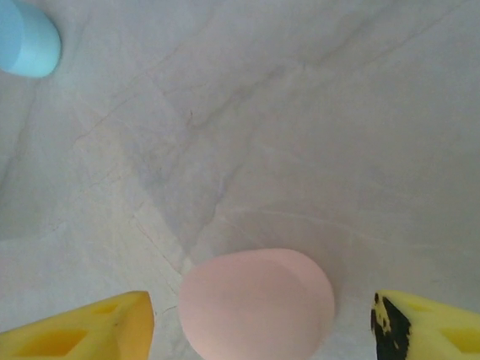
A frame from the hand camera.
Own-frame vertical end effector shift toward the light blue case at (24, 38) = up
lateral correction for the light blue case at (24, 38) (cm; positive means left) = 13.7
